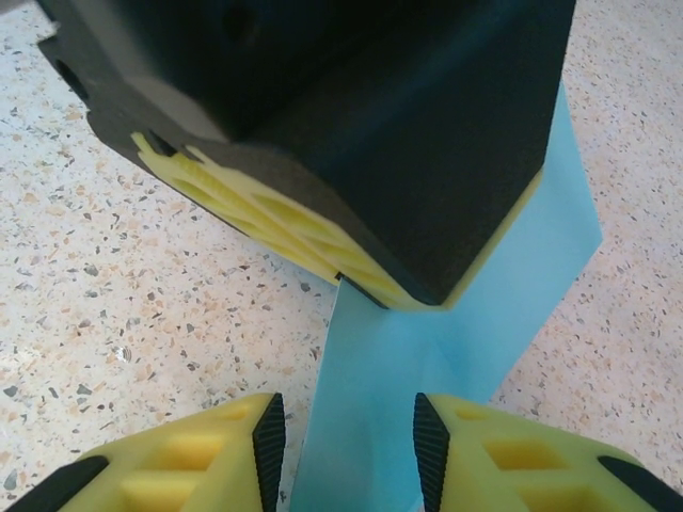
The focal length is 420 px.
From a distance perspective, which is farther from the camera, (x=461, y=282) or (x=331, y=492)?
(x=331, y=492)

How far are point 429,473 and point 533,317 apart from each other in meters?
0.107

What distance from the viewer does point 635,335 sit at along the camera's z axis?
7.35 inches

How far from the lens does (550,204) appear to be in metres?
0.178

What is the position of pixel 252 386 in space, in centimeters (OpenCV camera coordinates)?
(-2.9, 4.0, 13.3)

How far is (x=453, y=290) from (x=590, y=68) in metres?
0.293

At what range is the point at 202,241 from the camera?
0.150 meters

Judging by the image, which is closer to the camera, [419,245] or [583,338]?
[419,245]

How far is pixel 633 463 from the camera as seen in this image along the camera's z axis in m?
0.061

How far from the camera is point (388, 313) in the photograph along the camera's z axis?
107 millimetres

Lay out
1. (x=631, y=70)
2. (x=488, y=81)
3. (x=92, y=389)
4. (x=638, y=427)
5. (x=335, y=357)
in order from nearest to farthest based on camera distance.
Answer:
(x=488, y=81) < (x=335, y=357) < (x=92, y=389) < (x=638, y=427) < (x=631, y=70)

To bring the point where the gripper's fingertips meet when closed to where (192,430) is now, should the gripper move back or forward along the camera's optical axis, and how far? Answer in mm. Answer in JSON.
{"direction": "back", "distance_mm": 21}

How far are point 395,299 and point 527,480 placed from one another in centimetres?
3.6

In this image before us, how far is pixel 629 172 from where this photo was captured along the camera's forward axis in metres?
0.238

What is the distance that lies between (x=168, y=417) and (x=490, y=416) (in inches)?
3.67

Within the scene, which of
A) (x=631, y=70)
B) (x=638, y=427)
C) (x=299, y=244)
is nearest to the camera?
(x=299, y=244)

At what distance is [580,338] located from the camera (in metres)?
0.177

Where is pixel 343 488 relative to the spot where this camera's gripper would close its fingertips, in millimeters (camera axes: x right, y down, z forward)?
(-1, 26, 17)

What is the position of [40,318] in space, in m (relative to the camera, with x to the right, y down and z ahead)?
(-0.091, 0.018, 0.125)

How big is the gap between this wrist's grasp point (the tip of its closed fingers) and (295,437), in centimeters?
4.6

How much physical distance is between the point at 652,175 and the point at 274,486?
0.881ft

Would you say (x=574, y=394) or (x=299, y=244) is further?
(x=574, y=394)

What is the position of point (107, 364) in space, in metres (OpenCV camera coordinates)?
(-0.071, 0.031, 0.124)

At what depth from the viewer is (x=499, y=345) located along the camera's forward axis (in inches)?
6.24

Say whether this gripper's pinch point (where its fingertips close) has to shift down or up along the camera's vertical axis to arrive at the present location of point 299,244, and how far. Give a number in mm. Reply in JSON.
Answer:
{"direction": "up", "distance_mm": 37}

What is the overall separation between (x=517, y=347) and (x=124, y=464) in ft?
0.474

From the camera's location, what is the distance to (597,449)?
0.212 ft
